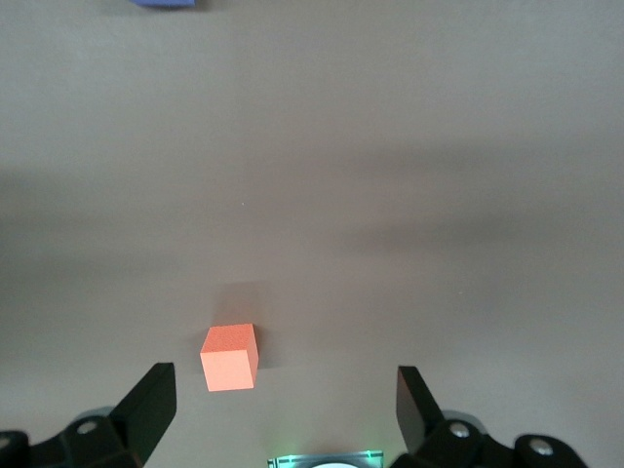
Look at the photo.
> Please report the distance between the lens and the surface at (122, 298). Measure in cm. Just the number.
50.8
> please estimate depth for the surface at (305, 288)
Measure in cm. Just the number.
51.3
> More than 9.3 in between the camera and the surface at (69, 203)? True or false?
True.
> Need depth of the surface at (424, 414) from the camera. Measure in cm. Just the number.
11.4
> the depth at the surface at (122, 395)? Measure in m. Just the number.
0.569
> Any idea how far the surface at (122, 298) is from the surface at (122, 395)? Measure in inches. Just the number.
6.7
